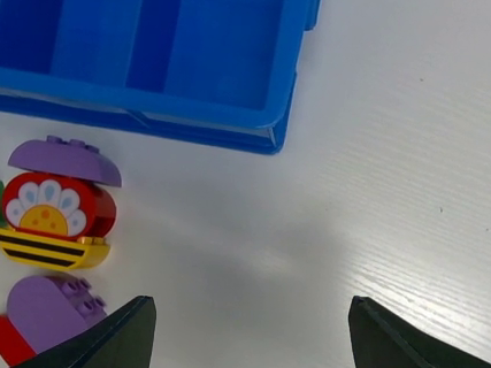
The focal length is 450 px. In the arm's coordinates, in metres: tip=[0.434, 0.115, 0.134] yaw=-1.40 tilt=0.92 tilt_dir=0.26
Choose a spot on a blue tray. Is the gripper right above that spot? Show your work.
Blue tray: pixel (179, 50)
Where the gripper would land: (278, 288)
Offset right in the picture ≈ -0.063 m
Offset up in the picture ≈ 0.158 m
Picture right, in the arm's axes = (cos(yaw), sin(yaw)) = (cos(-1.40), sin(-1.40)) = (0.170, -0.985)
Picture up, in the arm's axes = (-sin(yaw), cos(yaw)) = (0.985, 0.170)
Move = offset right × picture right + offset up × picture up = -0.063 × (0.170, -0.985) + 0.158 × (0.985, 0.170) = (0.145, 0.089) m
New position = tip + move = (0.434, 0.115) + (0.145, 0.089) = (0.579, 0.204) m
Distance to move = √(0.145² + 0.089²) = 0.170 m
Lined up (within 0.02 m)? 0.170 ≥ 0.02, so no
